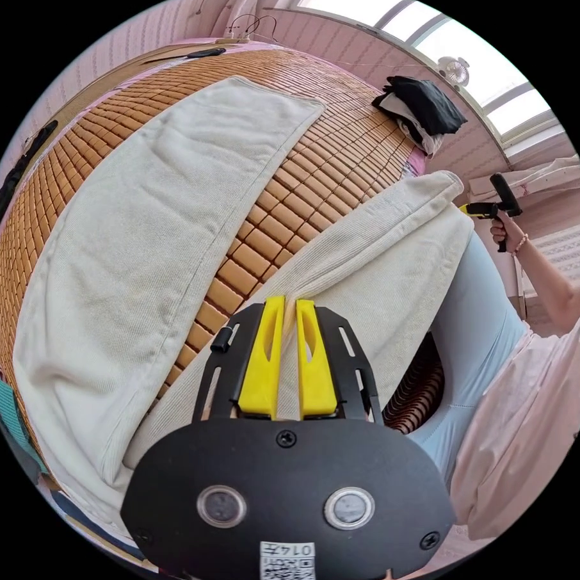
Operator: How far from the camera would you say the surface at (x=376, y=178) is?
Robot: 25.9 centimeters
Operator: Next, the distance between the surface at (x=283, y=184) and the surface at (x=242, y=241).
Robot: 9.6 centimeters
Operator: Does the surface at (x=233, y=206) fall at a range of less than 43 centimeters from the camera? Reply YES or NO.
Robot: YES
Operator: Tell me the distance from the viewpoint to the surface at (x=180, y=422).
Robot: 12.7 centimeters
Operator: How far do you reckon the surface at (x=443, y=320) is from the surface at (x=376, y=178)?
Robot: 28.6 centimeters
